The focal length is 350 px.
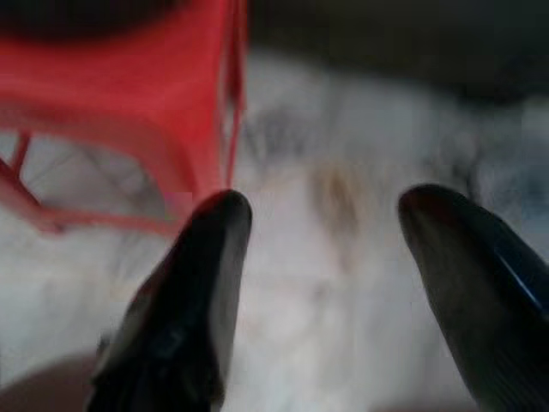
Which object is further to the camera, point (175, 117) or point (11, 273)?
point (11, 273)

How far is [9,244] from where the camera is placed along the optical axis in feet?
1.88

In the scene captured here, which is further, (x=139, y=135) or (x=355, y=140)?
(x=355, y=140)

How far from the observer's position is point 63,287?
1.882 ft

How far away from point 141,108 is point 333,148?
0.60 m

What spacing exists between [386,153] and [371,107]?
114mm

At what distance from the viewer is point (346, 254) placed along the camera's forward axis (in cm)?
69.4

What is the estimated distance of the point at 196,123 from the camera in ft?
0.79

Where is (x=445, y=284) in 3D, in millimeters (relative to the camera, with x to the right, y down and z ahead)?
(39, 19, 80)

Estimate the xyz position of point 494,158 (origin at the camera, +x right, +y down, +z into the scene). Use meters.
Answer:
(0.501, -0.103, 0.790)

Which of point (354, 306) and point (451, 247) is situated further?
point (354, 306)

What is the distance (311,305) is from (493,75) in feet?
1.98

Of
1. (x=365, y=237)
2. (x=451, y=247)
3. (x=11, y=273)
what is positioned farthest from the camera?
(x=365, y=237)

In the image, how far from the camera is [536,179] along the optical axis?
2.548 ft

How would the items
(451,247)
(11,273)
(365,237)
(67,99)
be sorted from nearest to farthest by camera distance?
(451,247)
(67,99)
(11,273)
(365,237)

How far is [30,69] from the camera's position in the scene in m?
0.21

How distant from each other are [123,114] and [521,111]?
3.271 feet

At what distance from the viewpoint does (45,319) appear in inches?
21.97

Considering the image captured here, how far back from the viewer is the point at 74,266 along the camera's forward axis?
1.918 feet

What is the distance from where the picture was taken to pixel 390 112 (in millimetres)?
814

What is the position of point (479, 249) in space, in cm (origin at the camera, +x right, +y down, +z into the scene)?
(4.0, 0.9, 6.7)

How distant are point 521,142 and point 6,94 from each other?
3.305 feet

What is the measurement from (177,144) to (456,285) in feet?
0.69
